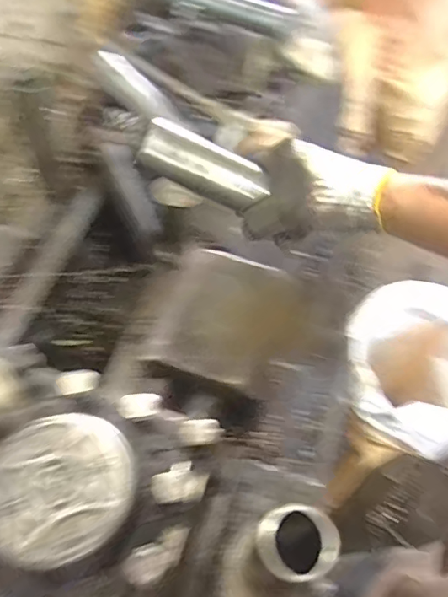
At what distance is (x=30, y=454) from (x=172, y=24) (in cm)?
66.6

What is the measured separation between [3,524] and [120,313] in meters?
0.417

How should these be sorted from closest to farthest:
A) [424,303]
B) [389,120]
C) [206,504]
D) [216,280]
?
[206,504] < [216,280] < [424,303] < [389,120]

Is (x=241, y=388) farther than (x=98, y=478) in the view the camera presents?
Yes

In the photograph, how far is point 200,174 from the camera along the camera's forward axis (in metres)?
0.444

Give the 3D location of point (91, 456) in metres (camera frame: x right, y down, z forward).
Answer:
(-0.078, 0.093, 0.306)

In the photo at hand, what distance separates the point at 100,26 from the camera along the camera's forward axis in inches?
61.65

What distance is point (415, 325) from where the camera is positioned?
112.8 cm

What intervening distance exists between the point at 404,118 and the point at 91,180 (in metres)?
1.482

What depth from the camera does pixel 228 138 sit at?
0.706m

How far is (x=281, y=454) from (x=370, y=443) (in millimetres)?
508

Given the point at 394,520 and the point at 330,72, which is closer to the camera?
the point at 330,72

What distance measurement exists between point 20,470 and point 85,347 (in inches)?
14.88

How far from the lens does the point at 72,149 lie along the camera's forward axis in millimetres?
694

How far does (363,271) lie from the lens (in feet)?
5.296

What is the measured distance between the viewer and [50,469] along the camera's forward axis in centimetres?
30.2

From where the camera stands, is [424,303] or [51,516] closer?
[51,516]

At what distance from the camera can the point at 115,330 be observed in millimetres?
678

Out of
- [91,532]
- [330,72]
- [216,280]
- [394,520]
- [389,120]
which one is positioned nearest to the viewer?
[91,532]

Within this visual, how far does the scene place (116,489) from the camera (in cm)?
29.8

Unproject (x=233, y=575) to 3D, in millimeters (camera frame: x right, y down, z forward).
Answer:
(8, 237, 448)

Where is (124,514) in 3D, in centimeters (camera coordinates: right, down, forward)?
(-5.7, 12.3, 29.6)

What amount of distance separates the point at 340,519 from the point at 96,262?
2.985 ft
